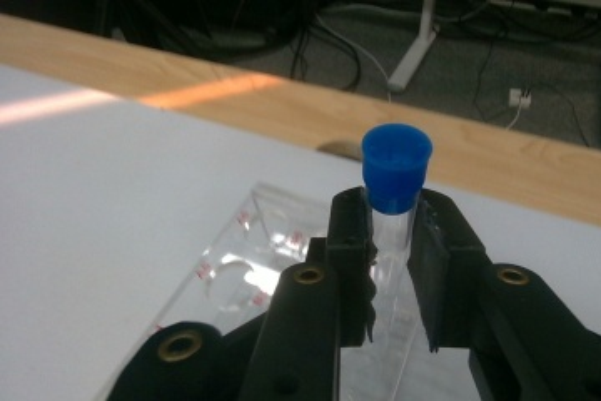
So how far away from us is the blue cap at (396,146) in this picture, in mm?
About 70 mm.
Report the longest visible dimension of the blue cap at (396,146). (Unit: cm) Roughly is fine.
Estimated 2 cm.
